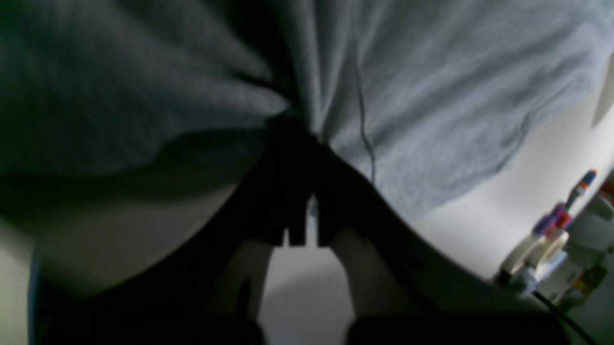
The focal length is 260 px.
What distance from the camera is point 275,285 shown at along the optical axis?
0.571 ft

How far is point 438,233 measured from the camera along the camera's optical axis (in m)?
0.270

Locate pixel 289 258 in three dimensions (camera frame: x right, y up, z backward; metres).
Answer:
(-0.011, -0.053, -0.163)

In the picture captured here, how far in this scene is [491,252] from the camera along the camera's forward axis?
0.474 metres

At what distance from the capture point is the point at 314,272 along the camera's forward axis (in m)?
0.192

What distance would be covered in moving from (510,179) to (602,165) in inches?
17.96

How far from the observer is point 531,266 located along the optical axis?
636 mm

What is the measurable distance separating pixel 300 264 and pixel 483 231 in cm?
31.6

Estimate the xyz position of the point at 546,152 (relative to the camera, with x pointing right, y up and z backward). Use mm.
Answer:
(285, 25, -311)

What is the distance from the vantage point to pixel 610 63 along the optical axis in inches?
9.44

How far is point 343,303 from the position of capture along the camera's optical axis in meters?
0.261

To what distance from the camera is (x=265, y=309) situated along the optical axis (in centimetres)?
18.8

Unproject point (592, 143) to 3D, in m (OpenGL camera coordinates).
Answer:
(0.445, 0.046, -0.404)

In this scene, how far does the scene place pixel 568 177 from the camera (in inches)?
17.63
